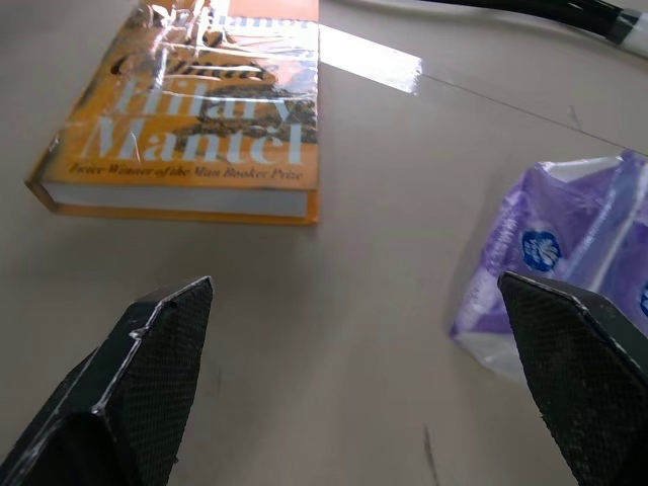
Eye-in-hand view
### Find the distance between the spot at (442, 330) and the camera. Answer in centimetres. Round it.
20

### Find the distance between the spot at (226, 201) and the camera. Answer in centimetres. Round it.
22

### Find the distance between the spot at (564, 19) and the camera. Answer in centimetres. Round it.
38

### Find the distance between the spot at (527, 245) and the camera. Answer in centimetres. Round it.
21

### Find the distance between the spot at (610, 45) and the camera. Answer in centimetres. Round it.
38

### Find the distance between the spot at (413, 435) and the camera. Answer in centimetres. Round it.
17

